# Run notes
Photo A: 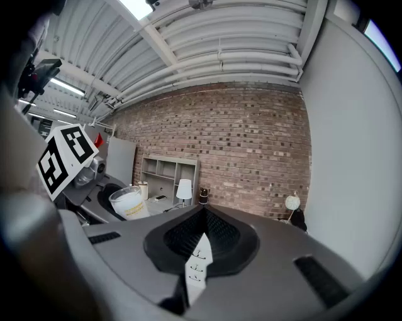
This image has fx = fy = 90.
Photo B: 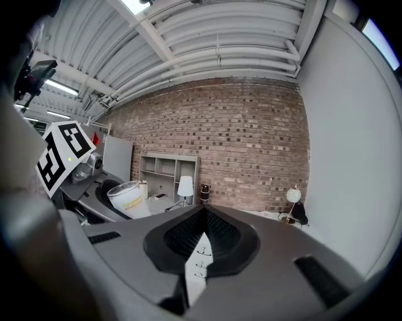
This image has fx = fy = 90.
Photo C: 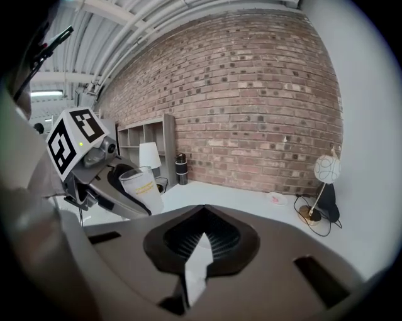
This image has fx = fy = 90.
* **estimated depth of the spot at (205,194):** 64.9 cm
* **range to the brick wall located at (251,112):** 52.7 cm
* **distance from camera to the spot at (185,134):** 77.1 cm
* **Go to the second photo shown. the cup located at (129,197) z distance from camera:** 11.2 cm
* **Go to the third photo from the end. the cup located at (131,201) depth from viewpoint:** 11.2 cm
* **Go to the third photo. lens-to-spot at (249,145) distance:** 58.4 cm
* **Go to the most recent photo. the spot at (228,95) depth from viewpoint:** 55.8 cm
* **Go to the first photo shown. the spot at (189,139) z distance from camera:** 125.8 cm
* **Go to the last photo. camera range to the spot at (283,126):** 46.1 cm
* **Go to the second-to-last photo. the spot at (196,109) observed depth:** 120.8 cm
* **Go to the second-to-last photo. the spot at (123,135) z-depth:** 175.4 cm
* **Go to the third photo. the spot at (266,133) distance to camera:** 52.0 cm
